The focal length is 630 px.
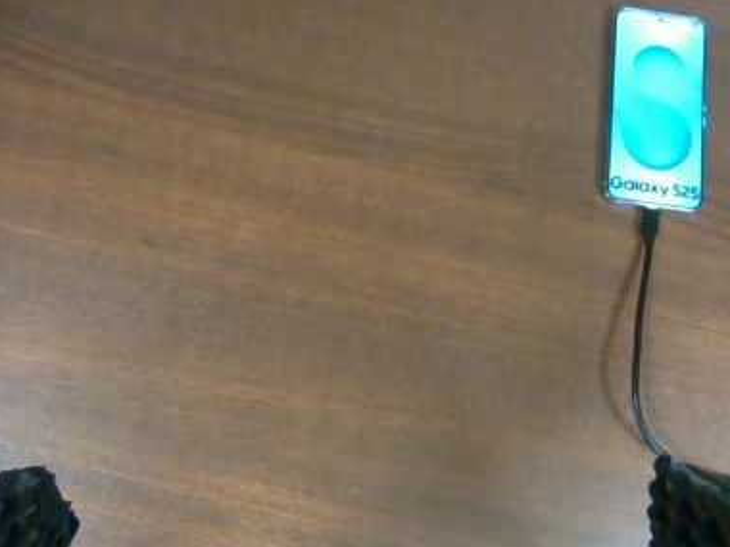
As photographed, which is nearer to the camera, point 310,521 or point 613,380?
point 310,521

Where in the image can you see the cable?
(638,348)

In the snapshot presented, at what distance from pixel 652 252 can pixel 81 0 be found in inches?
16.74

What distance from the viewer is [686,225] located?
1.442 feet

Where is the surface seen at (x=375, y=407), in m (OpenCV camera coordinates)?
(0.007, 0.086, 0.397)

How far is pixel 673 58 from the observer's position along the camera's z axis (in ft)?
1.480

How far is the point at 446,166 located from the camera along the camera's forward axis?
42.7 centimetres

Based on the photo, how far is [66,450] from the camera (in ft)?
1.229

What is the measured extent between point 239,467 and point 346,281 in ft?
0.441

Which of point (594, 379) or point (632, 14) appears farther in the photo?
point (632, 14)

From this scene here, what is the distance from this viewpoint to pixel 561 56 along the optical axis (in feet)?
1.477

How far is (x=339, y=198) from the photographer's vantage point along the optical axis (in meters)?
0.416

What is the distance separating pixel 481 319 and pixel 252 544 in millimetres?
201

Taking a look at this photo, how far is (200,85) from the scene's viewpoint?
419 millimetres

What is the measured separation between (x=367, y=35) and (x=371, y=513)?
0.320 m

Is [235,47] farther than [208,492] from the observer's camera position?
Yes

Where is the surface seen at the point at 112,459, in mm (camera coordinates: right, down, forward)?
(-153, 113, 376)

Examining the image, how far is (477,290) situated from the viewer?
41.6 cm
